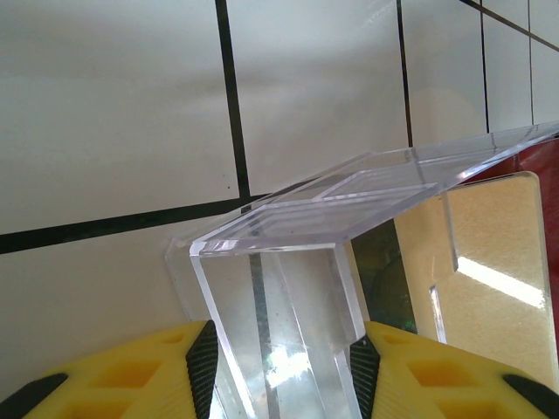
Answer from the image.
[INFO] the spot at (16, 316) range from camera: 7.2 centimeters
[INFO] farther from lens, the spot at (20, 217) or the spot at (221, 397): the spot at (221, 397)
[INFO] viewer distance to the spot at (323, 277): 11.4 centimeters
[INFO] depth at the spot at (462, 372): 6.6 centimeters
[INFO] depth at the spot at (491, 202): 9.0 centimeters
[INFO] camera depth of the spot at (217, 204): 10.1 centimeters
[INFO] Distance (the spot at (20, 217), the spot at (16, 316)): 2.1 centimeters
